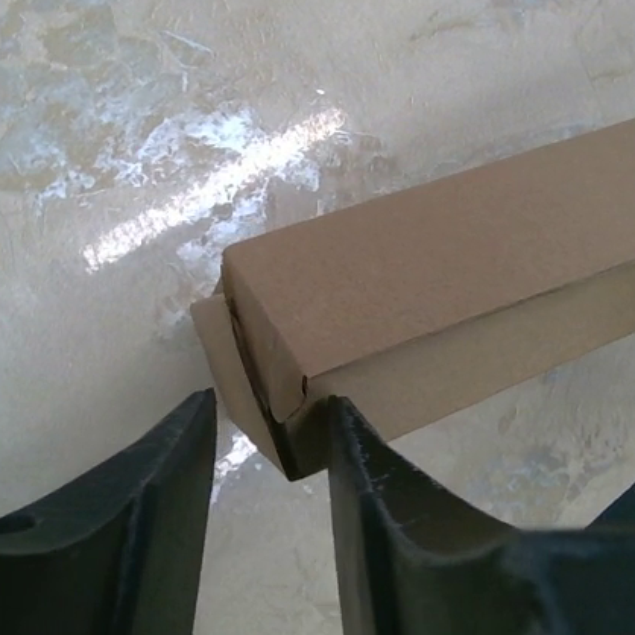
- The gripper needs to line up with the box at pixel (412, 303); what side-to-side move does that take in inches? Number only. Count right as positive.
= 1.3
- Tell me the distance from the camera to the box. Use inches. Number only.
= 5.5
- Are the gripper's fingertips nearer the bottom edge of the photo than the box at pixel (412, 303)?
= yes
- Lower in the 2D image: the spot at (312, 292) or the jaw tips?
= the jaw tips
